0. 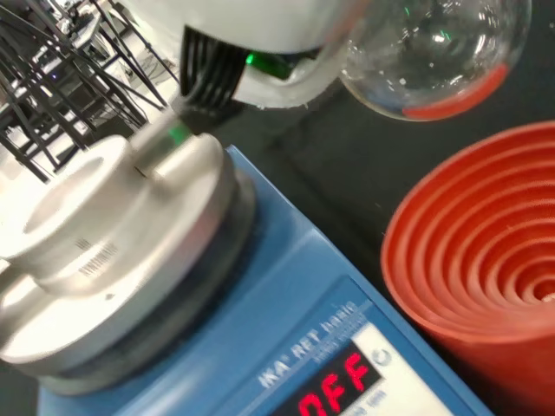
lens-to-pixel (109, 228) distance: 232 millimeters
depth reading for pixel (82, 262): 233 millimeters
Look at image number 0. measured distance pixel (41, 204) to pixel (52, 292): 52 millimeters
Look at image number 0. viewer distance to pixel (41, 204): 275 millimeters
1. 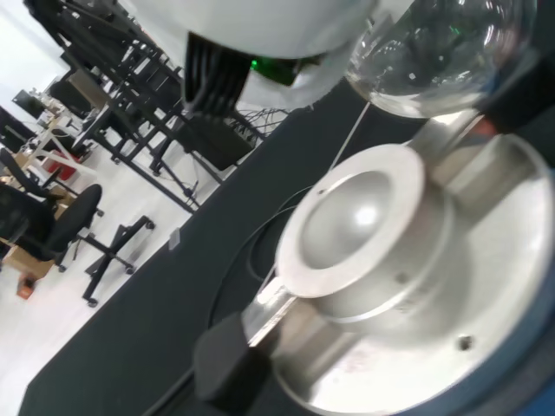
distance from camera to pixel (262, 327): 223 millimeters
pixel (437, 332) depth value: 191 millimeters
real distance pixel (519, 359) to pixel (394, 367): 42 millimeters
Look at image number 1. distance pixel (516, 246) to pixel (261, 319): 105 millimeters
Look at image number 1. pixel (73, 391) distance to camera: 622 millimeters
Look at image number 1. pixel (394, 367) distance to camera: 195 millimeters
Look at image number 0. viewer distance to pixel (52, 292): 247 millimeters
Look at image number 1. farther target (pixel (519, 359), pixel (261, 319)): Pixel (261, 319)
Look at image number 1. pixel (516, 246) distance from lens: 189 millimeters
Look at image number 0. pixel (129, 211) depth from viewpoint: 237 millimeters
